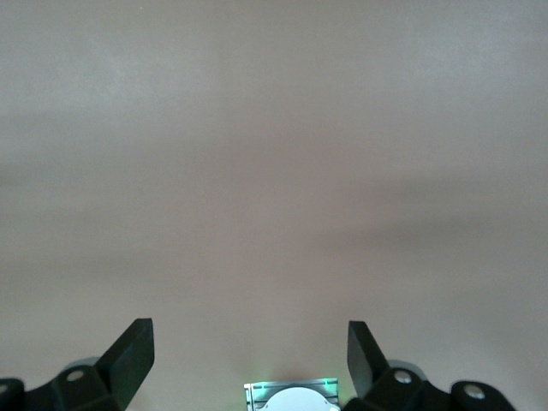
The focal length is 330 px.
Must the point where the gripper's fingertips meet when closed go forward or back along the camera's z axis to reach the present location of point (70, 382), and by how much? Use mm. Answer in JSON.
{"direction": "back", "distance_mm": 64}

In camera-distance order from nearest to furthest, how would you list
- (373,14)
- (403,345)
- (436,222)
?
(373,14)
(436,222)
(403,345)

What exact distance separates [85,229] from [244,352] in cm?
38.5

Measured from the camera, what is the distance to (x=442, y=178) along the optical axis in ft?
1.89

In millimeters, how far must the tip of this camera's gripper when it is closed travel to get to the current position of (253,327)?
522

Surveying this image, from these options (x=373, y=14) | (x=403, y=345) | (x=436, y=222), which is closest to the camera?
(x=373, y=14)

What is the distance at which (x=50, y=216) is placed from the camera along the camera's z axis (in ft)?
1.92

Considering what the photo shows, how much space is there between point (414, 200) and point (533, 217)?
0.736 feet

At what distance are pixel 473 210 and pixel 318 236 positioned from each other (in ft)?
0.92

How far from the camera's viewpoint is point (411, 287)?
0.63m

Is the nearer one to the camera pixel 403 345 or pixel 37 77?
pixel 37 77

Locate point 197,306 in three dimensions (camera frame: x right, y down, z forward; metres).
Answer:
(-0.152, 0.193, 0.638)

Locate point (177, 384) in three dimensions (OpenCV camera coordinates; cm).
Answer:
(-20.6, 37.3, 68.8)

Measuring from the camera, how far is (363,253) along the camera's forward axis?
0.61m

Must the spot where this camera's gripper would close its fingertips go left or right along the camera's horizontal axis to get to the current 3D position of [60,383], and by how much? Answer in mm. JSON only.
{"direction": "left", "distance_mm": 55}

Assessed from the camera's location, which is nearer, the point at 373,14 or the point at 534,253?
the point at 373,14

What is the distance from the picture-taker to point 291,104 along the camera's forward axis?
0.54 meters

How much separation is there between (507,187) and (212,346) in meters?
0.63

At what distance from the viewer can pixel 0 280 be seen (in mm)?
617

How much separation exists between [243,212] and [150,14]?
34.3 cm

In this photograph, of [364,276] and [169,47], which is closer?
[169,47]

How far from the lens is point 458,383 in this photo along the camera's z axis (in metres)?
0.10

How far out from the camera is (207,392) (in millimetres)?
694

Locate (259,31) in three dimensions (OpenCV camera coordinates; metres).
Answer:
(-0.027, -0.272, 0.510)

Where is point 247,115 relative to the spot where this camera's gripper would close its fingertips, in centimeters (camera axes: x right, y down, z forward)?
(-3.6, -21.0, 38.0)

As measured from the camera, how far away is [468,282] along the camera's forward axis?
0.63m

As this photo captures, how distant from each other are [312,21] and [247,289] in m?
0.47
